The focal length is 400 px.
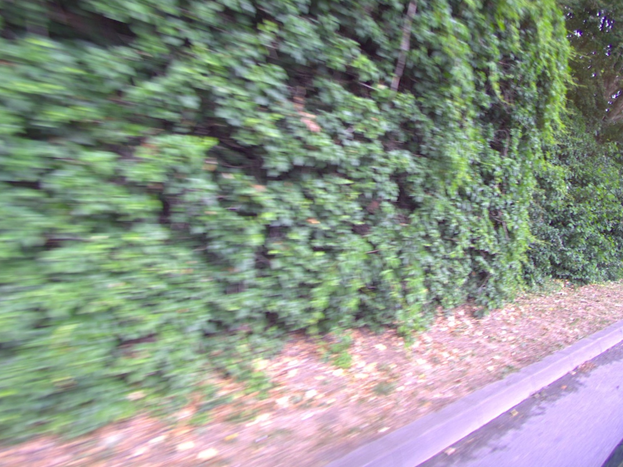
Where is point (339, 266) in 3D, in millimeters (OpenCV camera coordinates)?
(240, 270, 3378)

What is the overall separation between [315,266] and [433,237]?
228 centimetres

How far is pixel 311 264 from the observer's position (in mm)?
3236

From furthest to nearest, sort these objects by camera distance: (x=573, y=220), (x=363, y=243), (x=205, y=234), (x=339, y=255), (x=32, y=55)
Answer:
(x=573, y=220)
(x=363, y=243)
(x=339, y=255)
(x=205, y=234)
(x=32, y=55)

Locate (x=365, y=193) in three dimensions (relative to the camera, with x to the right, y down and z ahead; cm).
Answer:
(48, -34, 354)

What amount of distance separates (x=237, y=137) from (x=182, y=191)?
1.66 ft

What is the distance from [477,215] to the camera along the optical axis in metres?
5.34

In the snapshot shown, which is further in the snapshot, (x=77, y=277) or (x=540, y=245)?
(x=540, y=245)

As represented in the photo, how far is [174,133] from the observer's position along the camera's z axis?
2897mm

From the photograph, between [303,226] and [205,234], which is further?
[303,226]

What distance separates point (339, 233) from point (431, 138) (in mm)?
1507

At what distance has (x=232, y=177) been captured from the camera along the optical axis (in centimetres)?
287

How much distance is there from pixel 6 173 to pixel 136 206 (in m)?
0.76

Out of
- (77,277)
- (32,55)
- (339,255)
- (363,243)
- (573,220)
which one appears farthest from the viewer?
(573,220)

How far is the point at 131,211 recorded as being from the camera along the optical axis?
7.81 feet

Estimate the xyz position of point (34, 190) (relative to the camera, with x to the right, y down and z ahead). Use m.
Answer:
(-1.41, -0.21, 2.08)

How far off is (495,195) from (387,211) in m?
2.06

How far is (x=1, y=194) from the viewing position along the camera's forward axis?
6.70ft

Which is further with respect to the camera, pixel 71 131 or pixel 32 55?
pixel 71 131

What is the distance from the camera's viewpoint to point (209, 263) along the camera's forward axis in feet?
9.70

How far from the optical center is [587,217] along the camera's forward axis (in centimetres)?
845

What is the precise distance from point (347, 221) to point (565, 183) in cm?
683

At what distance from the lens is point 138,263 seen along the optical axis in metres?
2.39
